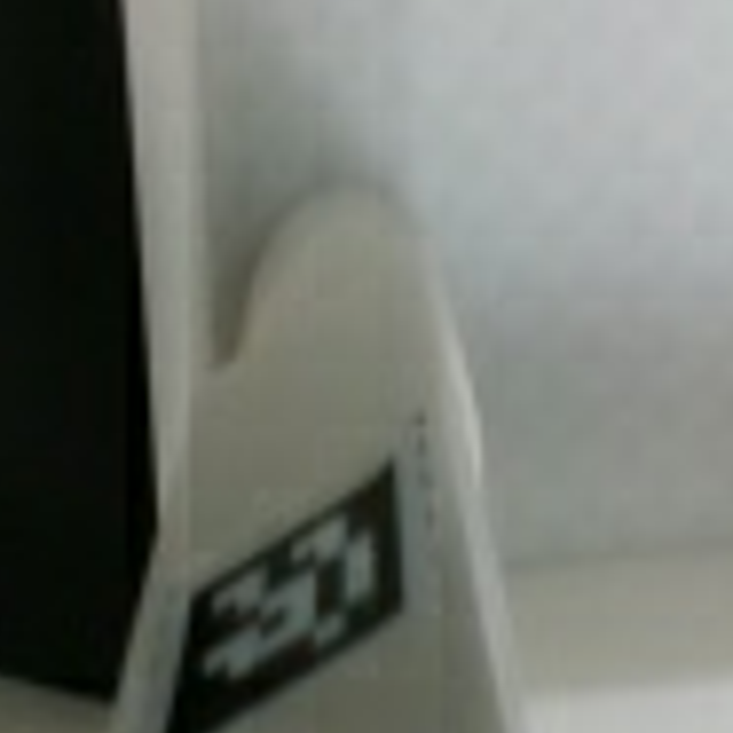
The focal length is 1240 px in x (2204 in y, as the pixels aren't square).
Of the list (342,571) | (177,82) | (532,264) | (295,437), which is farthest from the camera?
(532,264)

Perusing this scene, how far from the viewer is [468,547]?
0.101m

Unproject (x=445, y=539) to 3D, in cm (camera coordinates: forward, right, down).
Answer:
(10.0, 0.6, 0.8)

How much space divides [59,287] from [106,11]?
0.024 m

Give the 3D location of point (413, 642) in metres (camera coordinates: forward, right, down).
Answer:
(0.091, 0.003, 0.011)

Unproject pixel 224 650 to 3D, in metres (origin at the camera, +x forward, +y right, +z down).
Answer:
(0.103, -0.012, 0.013)

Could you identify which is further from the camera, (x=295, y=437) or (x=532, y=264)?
(x=532, y=264)

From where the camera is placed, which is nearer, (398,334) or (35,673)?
(398,334)

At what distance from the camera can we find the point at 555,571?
189 millimetres

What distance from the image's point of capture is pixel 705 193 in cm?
18.2

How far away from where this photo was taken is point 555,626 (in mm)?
179

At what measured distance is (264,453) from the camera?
0.131 m

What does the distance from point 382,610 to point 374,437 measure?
25mm

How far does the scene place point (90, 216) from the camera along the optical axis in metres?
0.180

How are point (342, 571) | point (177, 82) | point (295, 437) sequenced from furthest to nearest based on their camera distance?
point (177, 82) → point (295, 437) → point (342, 571)

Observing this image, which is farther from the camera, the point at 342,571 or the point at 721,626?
the point at 721,626

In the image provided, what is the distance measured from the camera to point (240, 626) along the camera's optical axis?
4.16 inches

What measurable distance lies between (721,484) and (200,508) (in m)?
0.093

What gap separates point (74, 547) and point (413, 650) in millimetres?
109

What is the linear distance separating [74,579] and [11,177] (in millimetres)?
36

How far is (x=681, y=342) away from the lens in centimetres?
18.5

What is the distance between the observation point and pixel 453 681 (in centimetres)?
8.6

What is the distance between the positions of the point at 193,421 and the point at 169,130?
21 millimetres
